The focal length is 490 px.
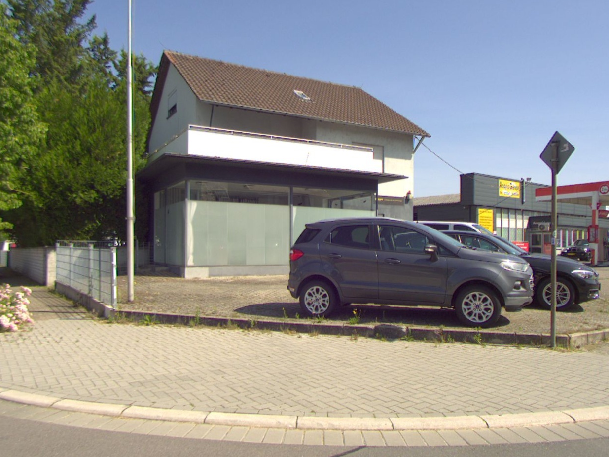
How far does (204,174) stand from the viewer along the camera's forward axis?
50.8ft

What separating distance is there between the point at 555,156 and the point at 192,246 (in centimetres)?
1110

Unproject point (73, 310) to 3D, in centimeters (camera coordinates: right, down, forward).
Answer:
(-509, 174, 1060)

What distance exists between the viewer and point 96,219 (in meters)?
18.0

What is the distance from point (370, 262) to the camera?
7.85 m

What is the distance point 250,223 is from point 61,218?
276 inches

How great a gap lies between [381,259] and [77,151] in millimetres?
13587

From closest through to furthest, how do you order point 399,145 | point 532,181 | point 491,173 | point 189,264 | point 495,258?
1. point 495,258
2. point 189,264
3. point 399,145
4. point 491,173
5. point 532,181

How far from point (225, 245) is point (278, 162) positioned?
10.3 feet

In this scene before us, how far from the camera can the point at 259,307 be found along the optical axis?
9.21 metres

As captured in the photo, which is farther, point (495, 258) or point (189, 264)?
point (189, 264)

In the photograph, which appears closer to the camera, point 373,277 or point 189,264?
point 373,277

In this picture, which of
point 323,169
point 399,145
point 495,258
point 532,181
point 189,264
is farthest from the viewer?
point 532,181

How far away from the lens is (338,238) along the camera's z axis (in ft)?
31.3

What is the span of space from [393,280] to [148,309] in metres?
4.52

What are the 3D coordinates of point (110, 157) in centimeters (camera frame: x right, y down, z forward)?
(-709, -249, 1775)

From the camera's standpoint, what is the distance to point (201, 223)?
50.7 feet

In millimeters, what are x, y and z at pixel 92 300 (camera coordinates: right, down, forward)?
(-4586, 1497, 10424)

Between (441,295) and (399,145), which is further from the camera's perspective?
(399,145)

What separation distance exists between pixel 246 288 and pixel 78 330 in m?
4.48

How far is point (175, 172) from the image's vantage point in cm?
1613

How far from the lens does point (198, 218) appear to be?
15.4 meters

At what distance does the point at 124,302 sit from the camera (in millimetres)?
9773
